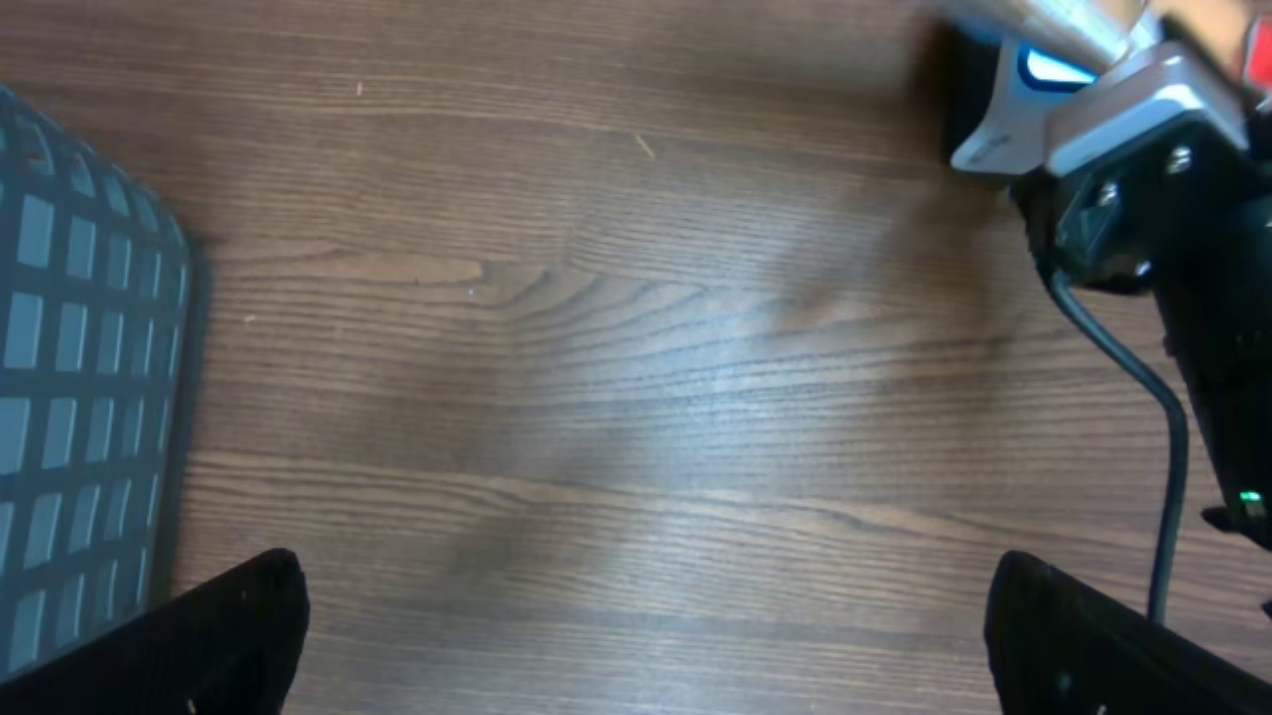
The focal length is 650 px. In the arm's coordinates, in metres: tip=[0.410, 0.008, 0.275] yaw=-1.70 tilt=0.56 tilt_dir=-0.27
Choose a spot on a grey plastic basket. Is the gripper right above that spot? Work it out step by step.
Grey plastic basket: at (100, 269)
Spot straight below the gripper: (594, 466)
Error right in the picture ≈ -0.213 m
Error up in the picture ≈ 0.088 m
Picture right, in the arm's axes = (cos(yaw), sin(yaw)) = (cos(-1.70), sin(-1.70)) = (-0.129, -0.992)
Picture up, in the arm's axes = (-sin(yaw), cos(yaw)) = (0.992, -0.129)
Move = error right * picture right + error up * picture up = -0.213 * (-0.129, -0.992) + 0.088 * (0.992, -0.129) = (0.115, 0.200) m
Goal = tip + move = (0.410, 0.008) + (0.115, 0.200) = (0.525, 0.208) m
Length of the move = sqrt(0.115^2 + 0.200^2) = 0.231 m
Lined up (within 0.02 m)? 0.231 >= 0.02, so no
